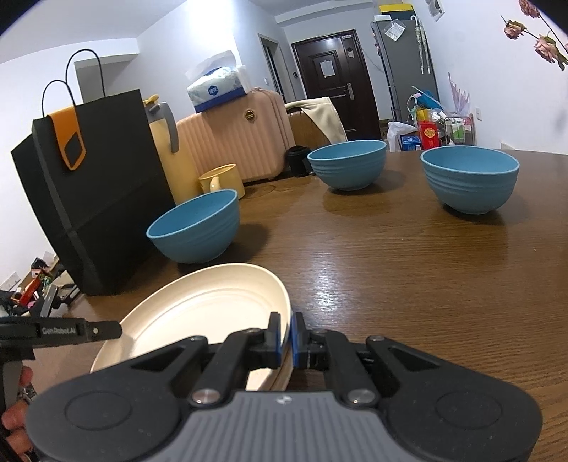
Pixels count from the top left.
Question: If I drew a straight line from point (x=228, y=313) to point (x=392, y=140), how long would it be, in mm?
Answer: 2305mm.

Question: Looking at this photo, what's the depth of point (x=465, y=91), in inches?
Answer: 54.9in.

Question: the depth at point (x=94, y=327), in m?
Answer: 0.173m.

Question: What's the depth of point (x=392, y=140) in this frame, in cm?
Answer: 200.7cm.

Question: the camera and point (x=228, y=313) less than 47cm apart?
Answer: Yes.

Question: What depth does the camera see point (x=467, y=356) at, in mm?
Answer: 150mm.

